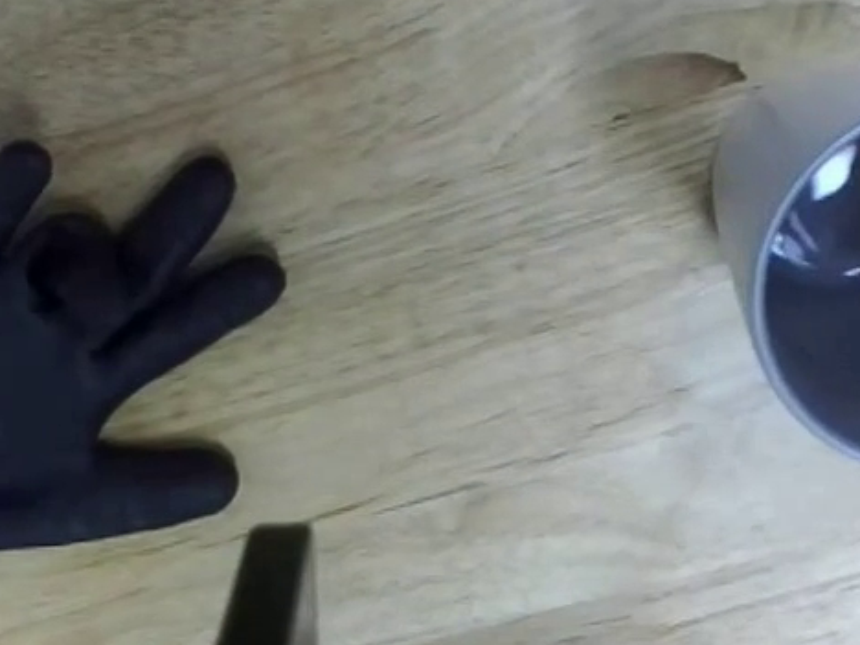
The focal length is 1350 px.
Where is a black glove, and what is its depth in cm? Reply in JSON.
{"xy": [52, 315], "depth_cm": 41.7}
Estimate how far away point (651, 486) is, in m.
0.442
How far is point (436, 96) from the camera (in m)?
0.402
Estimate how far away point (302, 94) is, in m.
0.405
